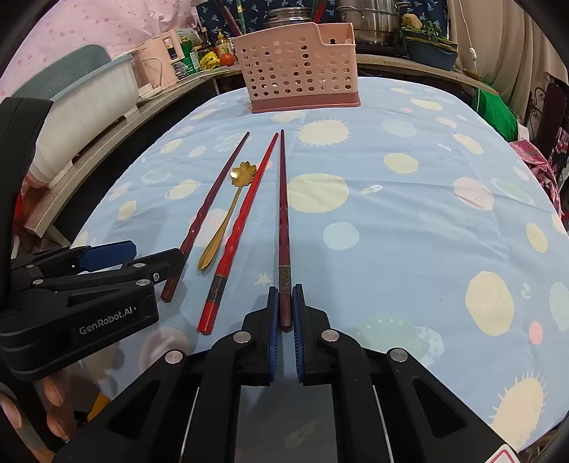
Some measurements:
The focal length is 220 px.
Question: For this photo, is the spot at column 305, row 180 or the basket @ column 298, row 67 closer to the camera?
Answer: the spot at column 305, row 180

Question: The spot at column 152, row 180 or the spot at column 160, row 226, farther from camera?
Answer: the spot at column 152, row 180

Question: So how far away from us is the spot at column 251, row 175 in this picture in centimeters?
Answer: 20.7 centimeters

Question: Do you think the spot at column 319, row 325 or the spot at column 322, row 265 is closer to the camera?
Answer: the spot at column 319, row 325

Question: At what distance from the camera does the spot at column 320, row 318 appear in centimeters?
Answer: 8.7 centimeters

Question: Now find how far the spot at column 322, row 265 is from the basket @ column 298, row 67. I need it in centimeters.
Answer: 29.6 centimeters

